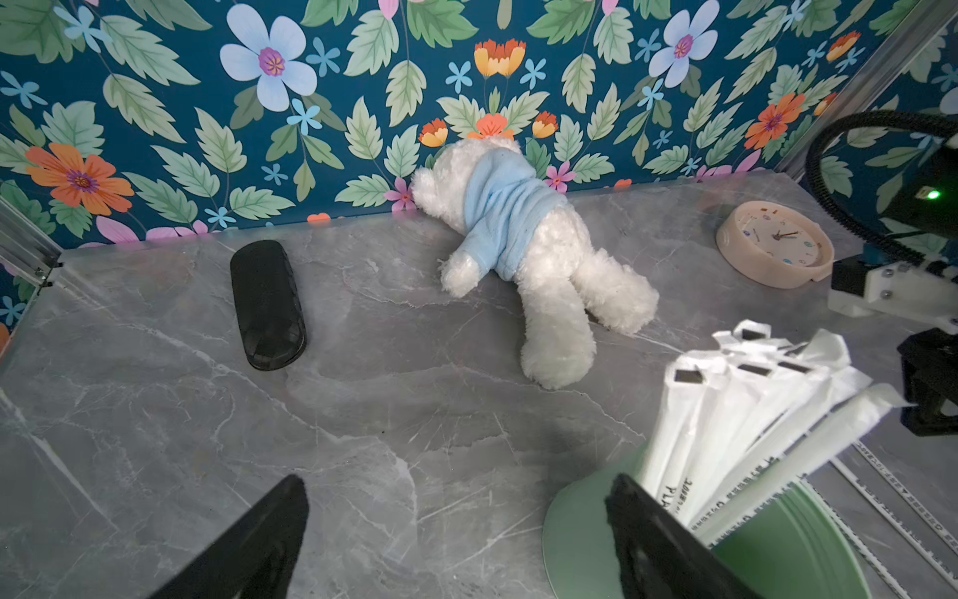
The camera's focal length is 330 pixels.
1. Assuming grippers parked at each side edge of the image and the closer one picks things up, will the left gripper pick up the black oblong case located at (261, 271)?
yes
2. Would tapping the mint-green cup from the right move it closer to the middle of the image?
yes
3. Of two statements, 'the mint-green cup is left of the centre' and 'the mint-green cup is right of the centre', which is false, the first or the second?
the first
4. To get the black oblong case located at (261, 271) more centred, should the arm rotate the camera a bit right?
no
